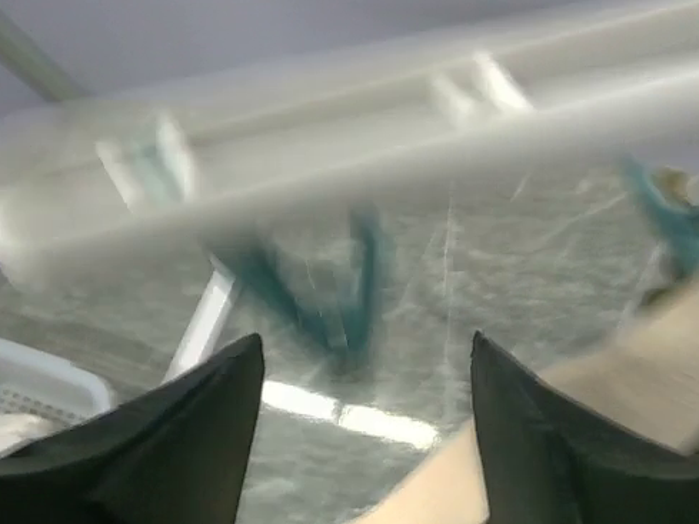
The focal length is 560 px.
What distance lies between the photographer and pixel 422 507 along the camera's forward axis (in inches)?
9.42

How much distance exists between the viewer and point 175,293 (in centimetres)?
64.4

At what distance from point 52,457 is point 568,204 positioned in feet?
1.85

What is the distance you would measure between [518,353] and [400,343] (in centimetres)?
11.4

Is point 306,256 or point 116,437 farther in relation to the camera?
point 306,256

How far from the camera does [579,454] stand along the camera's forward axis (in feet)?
0.23

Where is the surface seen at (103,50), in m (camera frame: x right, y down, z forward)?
(-0.296, -0.255, 0.701)

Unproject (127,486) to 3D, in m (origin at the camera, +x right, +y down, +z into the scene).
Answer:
(-0.029, 0.029, 0.073)

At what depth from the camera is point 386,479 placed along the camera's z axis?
0.51 m

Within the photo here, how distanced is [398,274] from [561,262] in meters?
0.16

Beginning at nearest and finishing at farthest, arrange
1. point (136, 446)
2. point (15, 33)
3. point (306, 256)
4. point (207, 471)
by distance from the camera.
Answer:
1. point (136, 446)
2. point (207, 471)
3. point (306, 256)
4. point (15, 33)

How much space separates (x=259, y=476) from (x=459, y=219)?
0.33m

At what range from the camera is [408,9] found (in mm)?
483

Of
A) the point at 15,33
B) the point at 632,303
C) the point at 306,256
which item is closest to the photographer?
the point at 632,303

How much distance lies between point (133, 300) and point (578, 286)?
19.08 inches

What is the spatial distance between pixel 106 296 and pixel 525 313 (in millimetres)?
472

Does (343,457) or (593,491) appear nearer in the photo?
(593,491)

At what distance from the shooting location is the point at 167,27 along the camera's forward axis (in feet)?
2.02

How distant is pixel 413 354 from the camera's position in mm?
547

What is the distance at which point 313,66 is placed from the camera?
1.953 ft

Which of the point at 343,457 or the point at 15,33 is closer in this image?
the point at 343,457

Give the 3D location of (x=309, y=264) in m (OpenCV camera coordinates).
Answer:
(-0.043, 0.003, 0.613)

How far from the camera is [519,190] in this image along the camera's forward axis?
1.920ft
